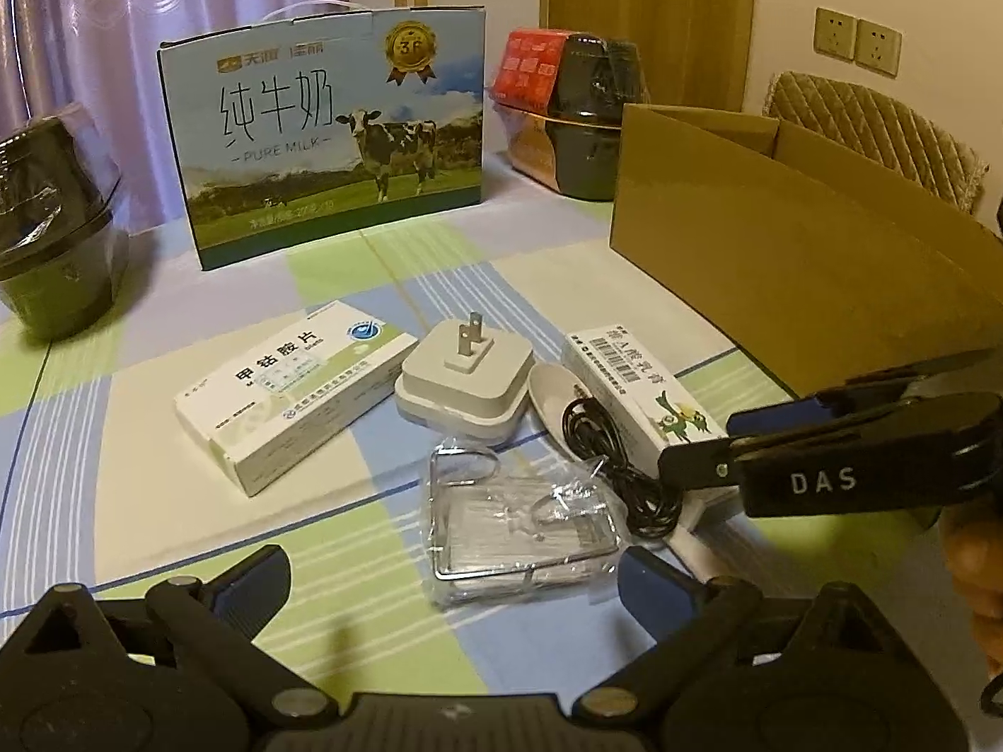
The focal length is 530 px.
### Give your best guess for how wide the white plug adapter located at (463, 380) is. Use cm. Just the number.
6.4

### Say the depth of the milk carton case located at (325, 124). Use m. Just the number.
0.377

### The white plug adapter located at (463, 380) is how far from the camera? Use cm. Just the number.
25.7

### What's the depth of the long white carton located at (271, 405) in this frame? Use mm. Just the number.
250

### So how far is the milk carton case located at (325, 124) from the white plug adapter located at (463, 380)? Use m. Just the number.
0.278

